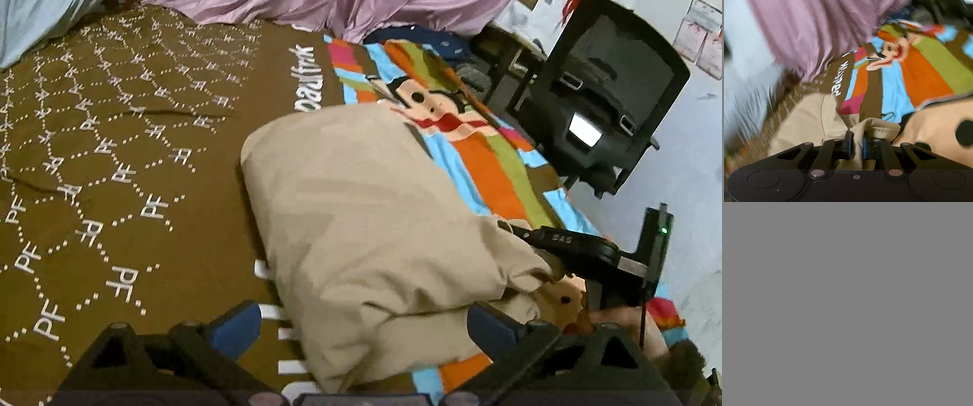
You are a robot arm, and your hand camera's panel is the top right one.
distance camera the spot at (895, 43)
561 mm.
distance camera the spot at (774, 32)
1091 mm.
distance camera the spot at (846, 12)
1035 mm.
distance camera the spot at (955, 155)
96 mm.
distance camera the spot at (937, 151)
120 mm.
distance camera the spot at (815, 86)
809 mm.
